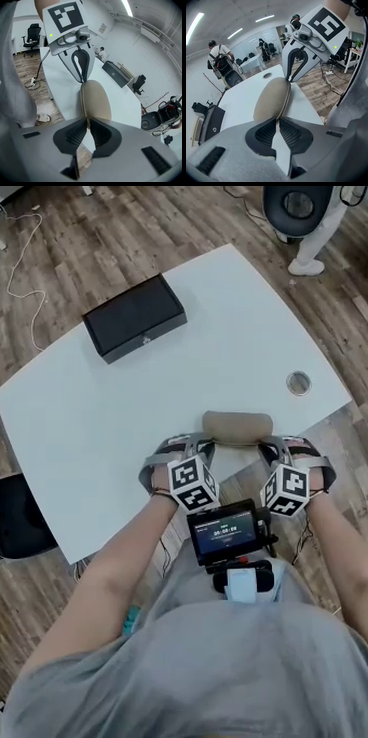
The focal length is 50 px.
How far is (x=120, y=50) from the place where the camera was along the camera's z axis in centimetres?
234.5

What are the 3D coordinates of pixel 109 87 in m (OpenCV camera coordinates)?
(0.109, -0.022, 0.319)

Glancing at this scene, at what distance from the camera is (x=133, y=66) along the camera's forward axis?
2.20 m

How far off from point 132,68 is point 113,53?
1368 millimetres

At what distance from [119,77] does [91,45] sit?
334 millimetres

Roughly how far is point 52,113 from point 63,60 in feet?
2.73

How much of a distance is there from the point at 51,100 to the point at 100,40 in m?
4.00

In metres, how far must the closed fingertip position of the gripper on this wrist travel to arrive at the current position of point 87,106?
0.03

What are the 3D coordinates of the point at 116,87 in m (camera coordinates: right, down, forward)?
(0.183, -0.021, 0.364)

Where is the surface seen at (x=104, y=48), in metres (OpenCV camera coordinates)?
(0.907, -2.692, 2.841)

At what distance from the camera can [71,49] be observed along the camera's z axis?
0.345ft

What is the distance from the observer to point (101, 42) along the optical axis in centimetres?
273.4

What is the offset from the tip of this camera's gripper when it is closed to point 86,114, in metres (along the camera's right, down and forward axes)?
(0.003, 0.007, 0.016)

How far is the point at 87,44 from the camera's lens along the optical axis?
0.11 m

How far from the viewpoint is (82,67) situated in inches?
6.42

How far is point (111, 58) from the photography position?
279.9 centimetres

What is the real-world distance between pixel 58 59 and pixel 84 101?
0.31 meters

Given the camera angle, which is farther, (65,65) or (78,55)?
(78,55)

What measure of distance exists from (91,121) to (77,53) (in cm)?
18.5

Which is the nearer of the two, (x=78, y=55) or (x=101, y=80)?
(x=78, y=55)

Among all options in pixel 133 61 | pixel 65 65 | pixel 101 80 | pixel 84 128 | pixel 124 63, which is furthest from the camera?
pixel 124 63

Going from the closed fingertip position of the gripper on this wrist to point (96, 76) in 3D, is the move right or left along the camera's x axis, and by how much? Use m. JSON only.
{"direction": "right", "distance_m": 0.049}

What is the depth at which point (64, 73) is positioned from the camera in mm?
220

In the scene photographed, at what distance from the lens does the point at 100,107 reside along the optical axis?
130mm

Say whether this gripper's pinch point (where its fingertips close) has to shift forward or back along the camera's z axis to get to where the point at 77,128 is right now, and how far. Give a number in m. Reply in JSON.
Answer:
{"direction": "back", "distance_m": 0.036}

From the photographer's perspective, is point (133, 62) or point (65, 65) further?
point (133, 62)

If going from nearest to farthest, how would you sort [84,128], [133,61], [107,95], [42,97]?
[84,128], [107,95], [42,97], [133,61]
